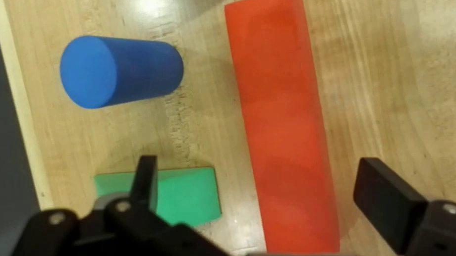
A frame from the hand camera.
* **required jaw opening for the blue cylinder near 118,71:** 35 mm
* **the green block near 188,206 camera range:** 247 mm
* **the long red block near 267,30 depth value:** 183 mm
